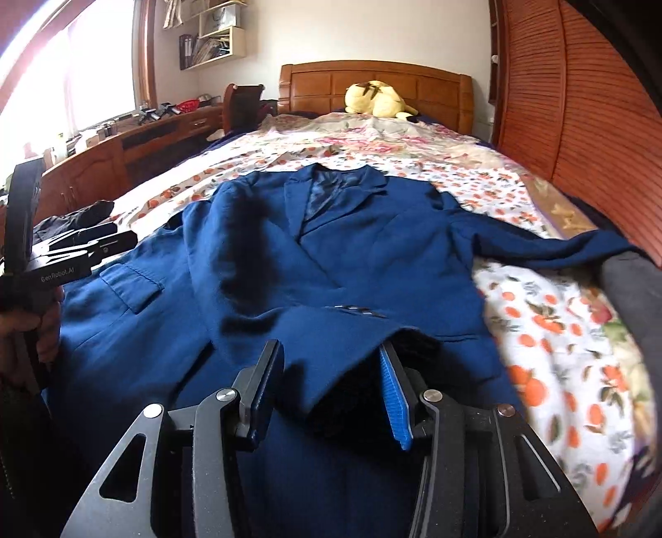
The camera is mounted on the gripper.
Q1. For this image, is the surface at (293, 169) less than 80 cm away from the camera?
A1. Yes

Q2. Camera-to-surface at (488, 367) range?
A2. Approx. 14.8 cm

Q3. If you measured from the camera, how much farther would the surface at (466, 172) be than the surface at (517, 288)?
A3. Approx. 36.1 cm

